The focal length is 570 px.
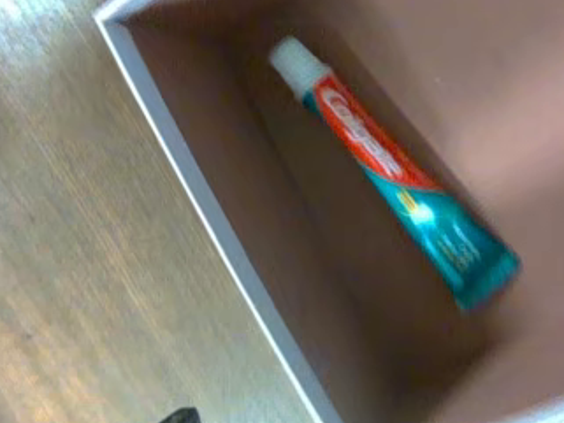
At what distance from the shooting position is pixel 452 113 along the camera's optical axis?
0.839 feet

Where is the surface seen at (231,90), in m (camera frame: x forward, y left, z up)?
(0.275, 0.022, 0.056)

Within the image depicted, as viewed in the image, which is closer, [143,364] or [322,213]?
[322,213]

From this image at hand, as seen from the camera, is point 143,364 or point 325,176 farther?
point 143,364

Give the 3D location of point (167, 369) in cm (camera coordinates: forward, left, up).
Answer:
(34.0, 6.4, -9.1)

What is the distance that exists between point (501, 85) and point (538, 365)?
0.124 m

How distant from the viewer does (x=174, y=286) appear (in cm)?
32.8

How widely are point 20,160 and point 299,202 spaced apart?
0.553 feet

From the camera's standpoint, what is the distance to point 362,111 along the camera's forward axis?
0.256m

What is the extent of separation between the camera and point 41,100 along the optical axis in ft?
1.102

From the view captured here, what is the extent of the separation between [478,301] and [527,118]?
0.292 ft

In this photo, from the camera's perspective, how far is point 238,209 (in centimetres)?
22.6

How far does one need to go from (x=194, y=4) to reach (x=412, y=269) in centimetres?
15.1

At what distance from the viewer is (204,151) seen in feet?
0.744

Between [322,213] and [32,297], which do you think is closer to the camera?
[322,213]

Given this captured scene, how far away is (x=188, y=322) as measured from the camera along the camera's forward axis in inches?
12.94

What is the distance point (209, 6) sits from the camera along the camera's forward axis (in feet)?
0.787

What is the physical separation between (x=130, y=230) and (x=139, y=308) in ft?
0.146

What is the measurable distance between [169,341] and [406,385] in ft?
0.453

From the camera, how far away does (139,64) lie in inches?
8.43

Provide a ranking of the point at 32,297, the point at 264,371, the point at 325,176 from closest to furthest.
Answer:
the point at 325,176 < the point at 264,371 < the point at 32,297

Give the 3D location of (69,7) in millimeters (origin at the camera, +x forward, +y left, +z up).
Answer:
(319, 107, 105)

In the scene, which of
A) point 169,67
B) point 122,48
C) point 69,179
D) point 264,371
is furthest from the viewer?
point 69,179
